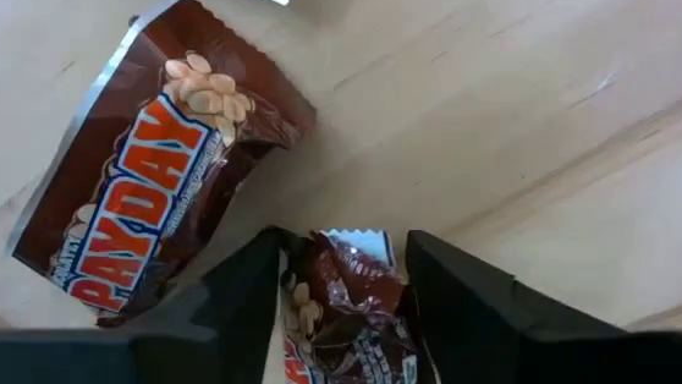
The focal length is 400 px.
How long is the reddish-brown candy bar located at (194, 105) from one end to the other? 0.068 meters end to end.
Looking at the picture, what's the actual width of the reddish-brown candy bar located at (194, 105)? Something like 0.034 meters.
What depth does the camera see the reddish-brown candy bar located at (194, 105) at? I'd estimate 0.076 meters.
